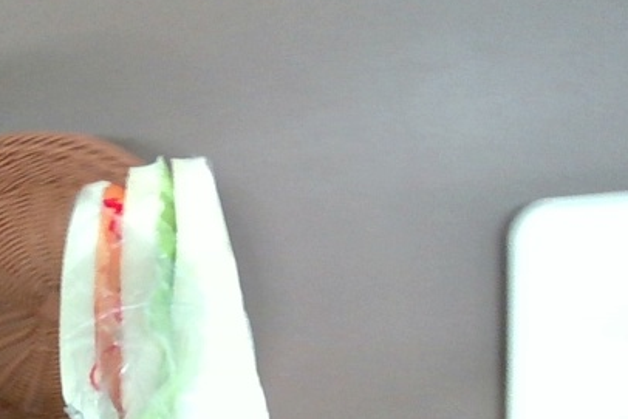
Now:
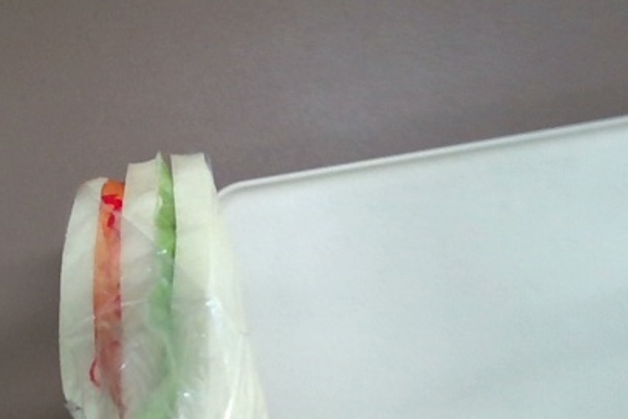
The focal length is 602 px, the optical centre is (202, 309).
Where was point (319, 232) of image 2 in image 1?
[601, 233]
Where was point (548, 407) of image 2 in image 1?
out of view
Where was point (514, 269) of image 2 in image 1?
out of view
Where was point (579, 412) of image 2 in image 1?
out of view
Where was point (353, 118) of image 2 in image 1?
out of view
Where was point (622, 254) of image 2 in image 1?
out of view
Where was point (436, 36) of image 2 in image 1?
out of view
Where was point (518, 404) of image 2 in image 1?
out of view
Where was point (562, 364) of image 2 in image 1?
out of view
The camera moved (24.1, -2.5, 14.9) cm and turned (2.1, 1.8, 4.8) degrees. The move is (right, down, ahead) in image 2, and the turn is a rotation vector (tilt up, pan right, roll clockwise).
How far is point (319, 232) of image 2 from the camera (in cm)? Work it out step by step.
Match in image 1: (601, 233)
Lens distortion: small
Without the rotation = (601, 233) rotated by (-2.1, -1.8, -4.8) degrees = (566, 225)
Disparity in x = 566 - 319 = 247 px
Pixels from centre = 566 - 202 = 364 px
Depth = (focal length × move right - pixels from centre × move ahead) / disparity = (602 × 24.1 - 364 × 14.9) / 247 = (14508.2 - 5423.6) / 247 = 9084.6 / 247 = 36.8 cm
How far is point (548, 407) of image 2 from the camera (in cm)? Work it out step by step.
Match in image 1: out of view, so can't triangulate
Estimated depth ≈ 37.9 cm
